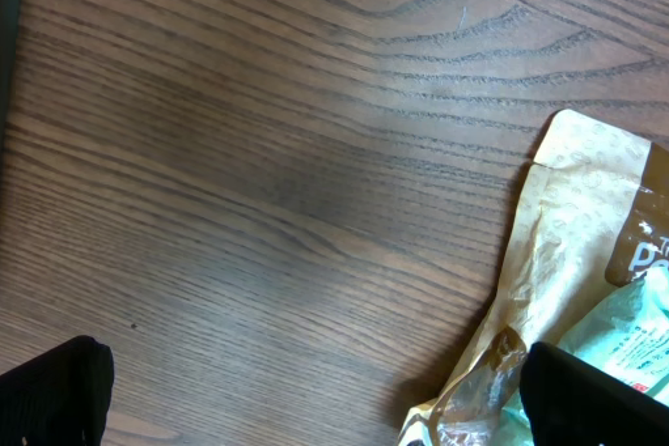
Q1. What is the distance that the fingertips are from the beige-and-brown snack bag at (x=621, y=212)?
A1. About 17.0 cm

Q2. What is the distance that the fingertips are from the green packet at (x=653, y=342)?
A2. About 14.5 cm

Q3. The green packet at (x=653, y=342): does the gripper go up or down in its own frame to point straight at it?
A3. Down

